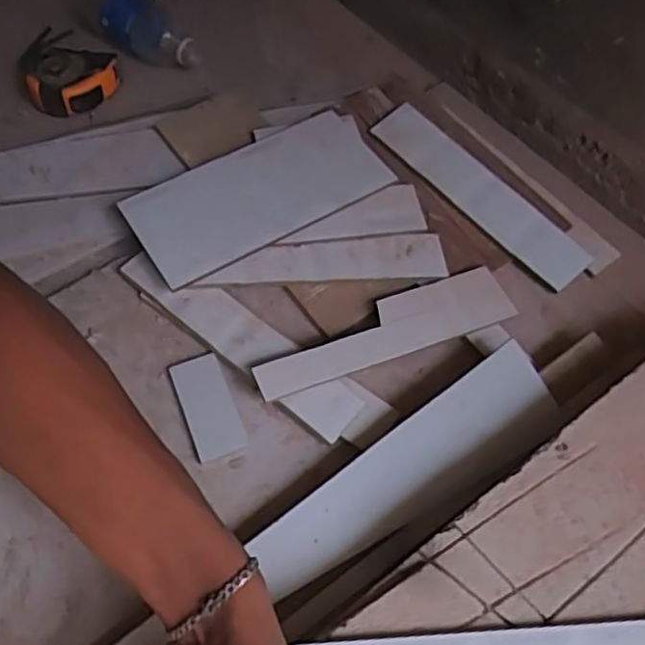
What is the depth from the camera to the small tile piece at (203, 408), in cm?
55.3
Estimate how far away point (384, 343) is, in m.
0.566
